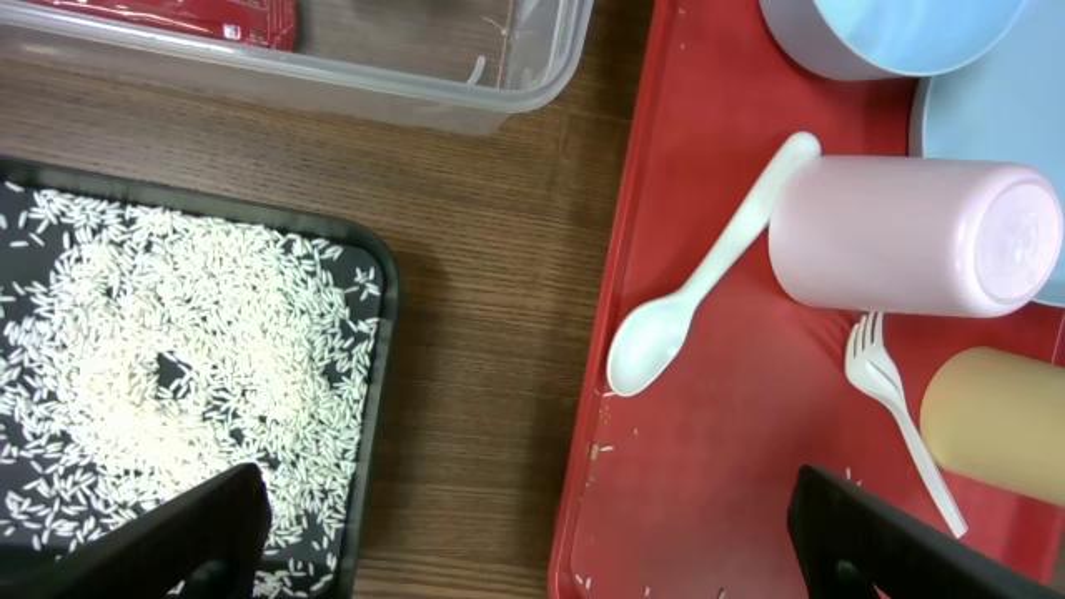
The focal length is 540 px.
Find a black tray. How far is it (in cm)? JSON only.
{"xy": [27, 173], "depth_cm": 21.1}
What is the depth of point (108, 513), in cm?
23.0
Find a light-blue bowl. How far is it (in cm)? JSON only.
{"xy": [989, 107], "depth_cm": 28.7}
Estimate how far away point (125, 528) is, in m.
0.069
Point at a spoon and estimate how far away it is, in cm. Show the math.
Location: (653, 331)
Edges: (610, 385), (816, 138)
Apparent span = √((816 - 610)² + (385 - 138)²) = 322 px
Real span ≈ 15.8 cm
Distance = focal length × real span / apparent span = 540 × 15.8 / 322 = 26.5 cm
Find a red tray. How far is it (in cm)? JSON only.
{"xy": [671, 531], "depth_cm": 28.1}
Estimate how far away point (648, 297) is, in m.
0.266
